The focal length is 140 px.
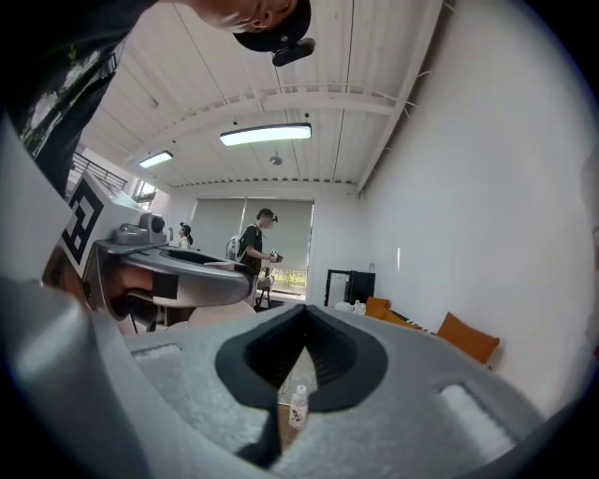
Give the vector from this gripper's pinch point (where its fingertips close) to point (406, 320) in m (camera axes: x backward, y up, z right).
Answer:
(-1.005, -0.783, 1.097)

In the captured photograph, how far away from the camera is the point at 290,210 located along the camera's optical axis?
367.3 cm

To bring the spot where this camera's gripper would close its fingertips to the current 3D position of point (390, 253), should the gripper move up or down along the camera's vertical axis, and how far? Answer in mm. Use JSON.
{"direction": "down", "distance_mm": 148}

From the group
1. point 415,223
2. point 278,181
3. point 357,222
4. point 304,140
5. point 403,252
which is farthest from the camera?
point 278,181

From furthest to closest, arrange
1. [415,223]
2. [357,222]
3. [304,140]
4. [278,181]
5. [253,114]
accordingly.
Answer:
[278,181] > [357,222] > [304,140] > [253,114] > [415,223]

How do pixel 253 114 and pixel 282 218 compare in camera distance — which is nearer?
pixel 253 114

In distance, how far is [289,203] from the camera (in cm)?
370.9

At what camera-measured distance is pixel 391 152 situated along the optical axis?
1.705m

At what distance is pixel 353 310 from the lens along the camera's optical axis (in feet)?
6.220

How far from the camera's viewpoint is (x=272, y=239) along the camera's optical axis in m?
3.605

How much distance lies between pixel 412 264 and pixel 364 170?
2.233 meters

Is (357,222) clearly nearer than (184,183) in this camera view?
Yes

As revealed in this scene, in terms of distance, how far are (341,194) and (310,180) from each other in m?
0.852

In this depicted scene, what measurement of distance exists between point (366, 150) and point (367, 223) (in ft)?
4.819

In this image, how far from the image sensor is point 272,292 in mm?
3316

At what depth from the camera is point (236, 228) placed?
3.817 m

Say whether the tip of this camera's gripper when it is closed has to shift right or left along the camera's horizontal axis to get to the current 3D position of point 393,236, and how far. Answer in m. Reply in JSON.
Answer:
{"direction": "right", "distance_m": 1.283}

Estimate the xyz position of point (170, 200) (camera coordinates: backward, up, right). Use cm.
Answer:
(-420.5, 146.6, -497.3)

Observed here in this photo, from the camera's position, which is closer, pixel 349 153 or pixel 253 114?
pixel 253 114

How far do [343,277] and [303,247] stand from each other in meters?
1.442

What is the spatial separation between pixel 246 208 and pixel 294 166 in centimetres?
188.0

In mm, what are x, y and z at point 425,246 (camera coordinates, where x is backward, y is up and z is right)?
(-1064, -75, 1181)

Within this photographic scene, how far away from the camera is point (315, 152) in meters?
2.397

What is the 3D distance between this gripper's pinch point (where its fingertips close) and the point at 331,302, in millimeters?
2303

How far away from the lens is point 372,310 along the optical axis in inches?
64.86

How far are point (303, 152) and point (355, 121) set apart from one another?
1.103 meters

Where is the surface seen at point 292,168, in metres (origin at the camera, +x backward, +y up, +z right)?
(-2.961, 1.566, -0.164)
